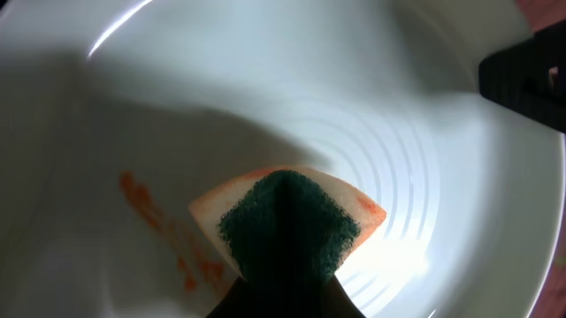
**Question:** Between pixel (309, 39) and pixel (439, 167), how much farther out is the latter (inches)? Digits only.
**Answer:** 1.0

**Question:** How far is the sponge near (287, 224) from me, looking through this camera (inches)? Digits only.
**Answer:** 2.8

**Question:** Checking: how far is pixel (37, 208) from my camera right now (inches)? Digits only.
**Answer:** 3.1

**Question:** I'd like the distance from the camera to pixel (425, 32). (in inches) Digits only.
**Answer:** 4.0

